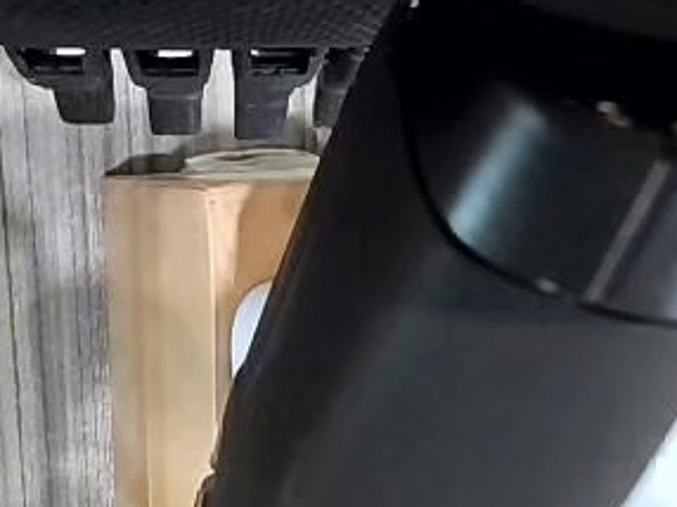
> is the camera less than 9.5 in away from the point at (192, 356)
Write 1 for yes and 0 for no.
0
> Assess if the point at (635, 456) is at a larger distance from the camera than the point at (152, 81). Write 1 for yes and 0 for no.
0
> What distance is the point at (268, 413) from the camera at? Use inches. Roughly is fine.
3 in
